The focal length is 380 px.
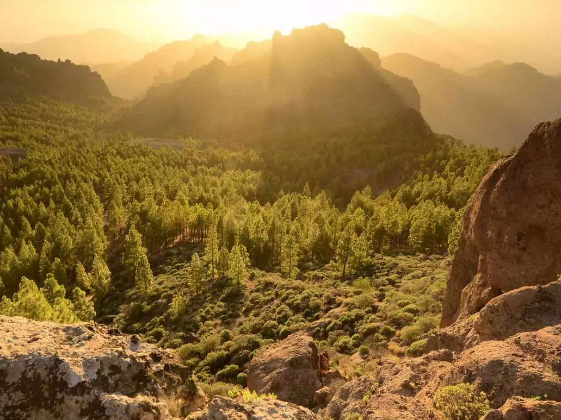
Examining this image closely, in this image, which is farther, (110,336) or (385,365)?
(385,365)

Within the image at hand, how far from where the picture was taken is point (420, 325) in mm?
44590

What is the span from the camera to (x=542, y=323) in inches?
926

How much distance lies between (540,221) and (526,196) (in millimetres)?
2064

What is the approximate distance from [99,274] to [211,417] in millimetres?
69333

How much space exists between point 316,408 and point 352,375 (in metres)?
6.40

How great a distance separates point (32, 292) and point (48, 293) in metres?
13.0

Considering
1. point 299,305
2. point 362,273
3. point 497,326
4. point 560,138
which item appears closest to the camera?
point 497,326

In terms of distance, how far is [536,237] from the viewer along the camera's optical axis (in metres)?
30.0

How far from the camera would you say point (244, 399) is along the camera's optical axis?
1145 cm

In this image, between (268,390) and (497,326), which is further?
(268,390)

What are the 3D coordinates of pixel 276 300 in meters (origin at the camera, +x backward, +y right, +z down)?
(-63.03, -1.33, 14.58)

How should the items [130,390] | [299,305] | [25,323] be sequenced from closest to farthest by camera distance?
[130,390] → [25,323] → [299,305]

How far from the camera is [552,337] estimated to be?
68.6 feet

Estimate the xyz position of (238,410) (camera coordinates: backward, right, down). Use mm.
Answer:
(-10653, -1271, 5488)

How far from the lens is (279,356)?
37040 millimetres

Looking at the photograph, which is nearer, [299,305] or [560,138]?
[560,138]

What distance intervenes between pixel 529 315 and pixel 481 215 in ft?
39.2

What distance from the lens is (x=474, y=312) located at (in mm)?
32251

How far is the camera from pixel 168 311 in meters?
64.0

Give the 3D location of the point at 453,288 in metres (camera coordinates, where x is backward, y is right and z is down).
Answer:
(-37.84, 15.21, 7.00)

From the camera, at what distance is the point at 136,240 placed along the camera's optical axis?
7499cm

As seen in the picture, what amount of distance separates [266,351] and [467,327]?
1975 centimetres
